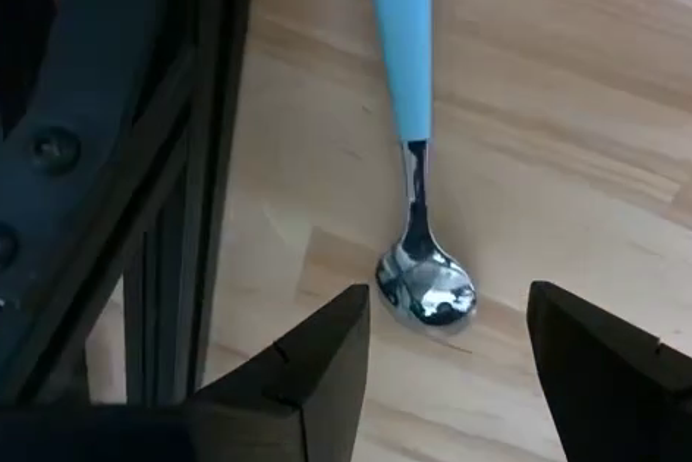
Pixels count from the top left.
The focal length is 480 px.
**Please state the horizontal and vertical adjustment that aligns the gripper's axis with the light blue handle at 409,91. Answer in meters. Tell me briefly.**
Just 0.009m left and 0.046m up.

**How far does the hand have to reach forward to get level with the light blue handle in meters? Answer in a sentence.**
That'd be 0.015m.

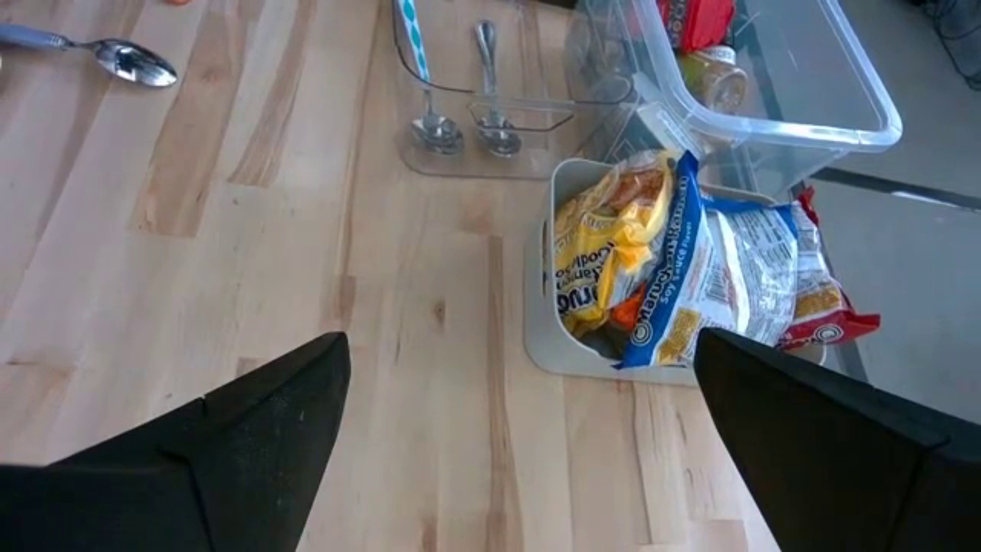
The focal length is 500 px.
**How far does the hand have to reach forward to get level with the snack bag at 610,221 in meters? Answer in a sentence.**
That'd be 0.206m.

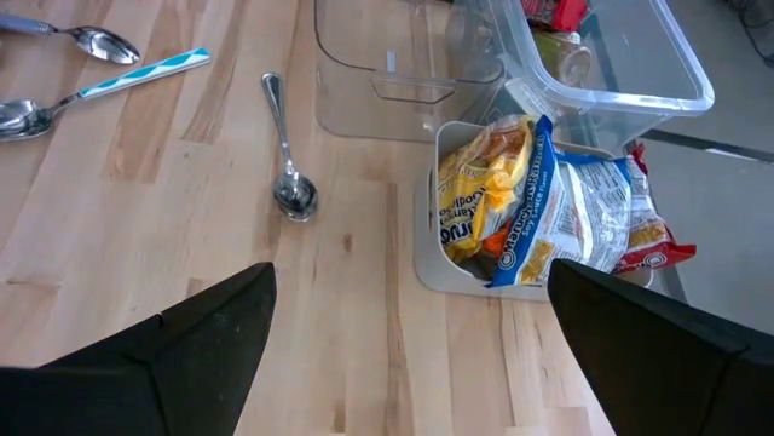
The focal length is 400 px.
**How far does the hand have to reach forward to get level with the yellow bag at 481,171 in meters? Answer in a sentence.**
That'd be 0.206m.

